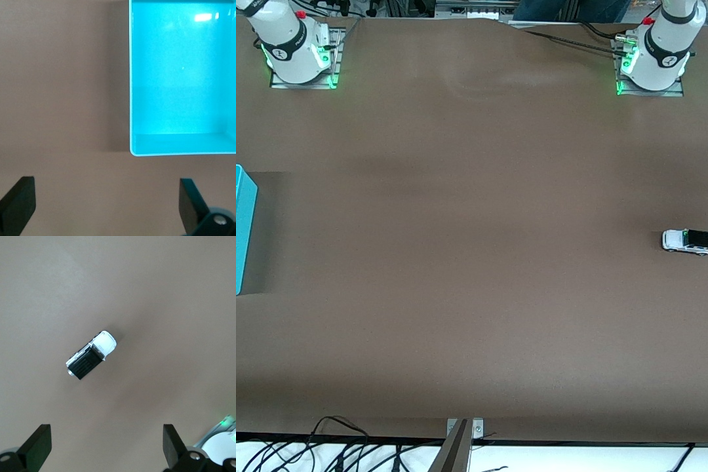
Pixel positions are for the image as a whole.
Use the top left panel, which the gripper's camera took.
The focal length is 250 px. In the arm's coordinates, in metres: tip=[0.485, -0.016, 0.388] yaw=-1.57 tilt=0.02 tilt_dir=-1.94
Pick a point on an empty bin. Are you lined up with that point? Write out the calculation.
Empty bin: pixel (131, 67)
Going straight down, the gripper lands at: (116, 99)
Gap right in the image ≈ 0.031 m
Gap up in the image ≈ 0.071 m
Image right, in the arm's axes = (cos(yaw), sin(yaw)) = (cos(-1.57), sin(-1.57)) = (0.001, -1.000)
Image up, in the arm's axes = (-sin(yaw), cos(yaw)) = (1.000, 0.001)
Move = gap right × image right + gap up × image up = 0.031 × (0.001, -1.000) + 0.071 × (1.000, 0.001) = (0.071, -0.031) m
Target = tip + move = (0.485, -0.016) + (0.071, -0.031) = (0.556, -0.047) m
Distance to move = √(0.071² + (-0.031)²) = 0.077 m
Lined up (within 0.02 m)? 0.077 ≥ 0.02, so no
